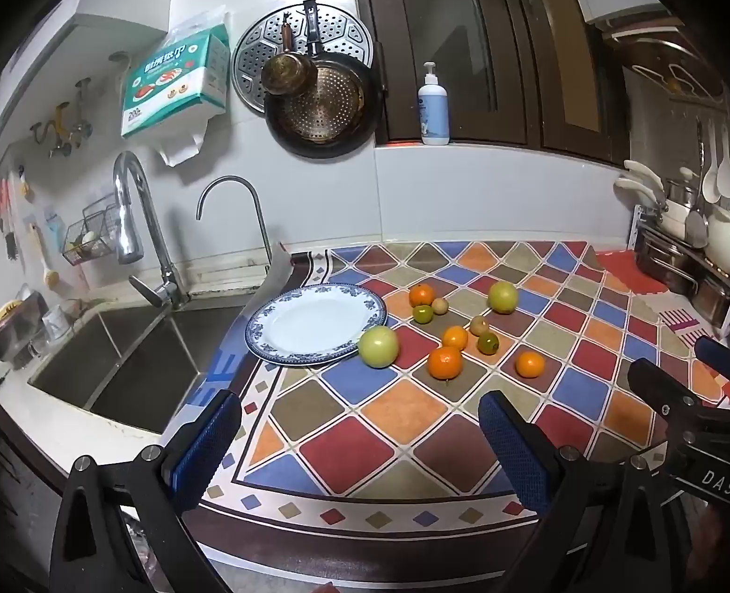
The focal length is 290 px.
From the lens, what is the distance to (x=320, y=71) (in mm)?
406

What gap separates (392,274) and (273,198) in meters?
0.306

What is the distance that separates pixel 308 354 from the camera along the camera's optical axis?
36.7 centimetres

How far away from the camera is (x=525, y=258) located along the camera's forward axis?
57.1 cm

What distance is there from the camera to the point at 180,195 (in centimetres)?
56.8

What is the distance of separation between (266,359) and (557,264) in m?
0.626

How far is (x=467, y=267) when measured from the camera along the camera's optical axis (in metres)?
0.577

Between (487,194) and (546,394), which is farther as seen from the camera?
(487,194)

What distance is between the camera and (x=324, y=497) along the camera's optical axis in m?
0.202

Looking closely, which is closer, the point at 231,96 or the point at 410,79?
the point at 231,96

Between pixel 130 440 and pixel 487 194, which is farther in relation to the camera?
pixel 487 194

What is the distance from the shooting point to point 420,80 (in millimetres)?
502

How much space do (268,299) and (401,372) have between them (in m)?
0.296

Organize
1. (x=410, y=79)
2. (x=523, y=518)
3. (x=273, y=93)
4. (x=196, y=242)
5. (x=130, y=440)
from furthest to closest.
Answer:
(x=196, y=242), (x=410, y=79), (x=273, y=93), (x=130, y=440), (x=523, y=518)

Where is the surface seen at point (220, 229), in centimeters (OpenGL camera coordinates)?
(-34.5, 16.4, -61.5)

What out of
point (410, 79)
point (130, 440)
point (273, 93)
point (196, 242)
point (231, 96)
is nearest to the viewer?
point (130, 440)

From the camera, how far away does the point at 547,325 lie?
0.379 meters

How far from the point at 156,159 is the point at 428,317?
2.362 ft

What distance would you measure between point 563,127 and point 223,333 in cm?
91.9

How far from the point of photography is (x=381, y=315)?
1.391ft

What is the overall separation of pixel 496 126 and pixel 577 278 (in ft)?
1.279

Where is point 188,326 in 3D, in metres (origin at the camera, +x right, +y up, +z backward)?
(-0.368, -0.059, -0.519)

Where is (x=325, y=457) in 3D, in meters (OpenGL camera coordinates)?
(-0.037, -0.152, -0.241)
